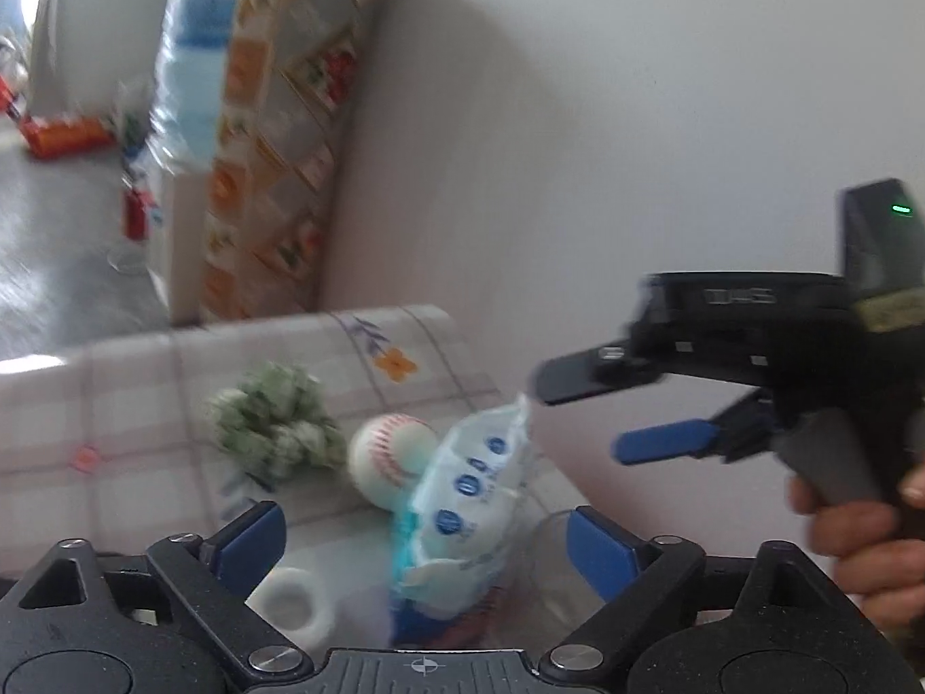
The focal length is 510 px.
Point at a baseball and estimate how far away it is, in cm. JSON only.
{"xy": [392, 457], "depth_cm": 27.4}
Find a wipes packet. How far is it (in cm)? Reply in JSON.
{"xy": [466, 488], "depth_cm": 23.2}
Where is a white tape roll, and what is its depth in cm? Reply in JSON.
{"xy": [290, 607], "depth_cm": 23.6}
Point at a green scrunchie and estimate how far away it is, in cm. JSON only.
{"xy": [276, 420], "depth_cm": 30.3}
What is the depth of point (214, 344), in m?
0.359
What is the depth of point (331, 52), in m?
0.546
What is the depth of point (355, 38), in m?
0.555
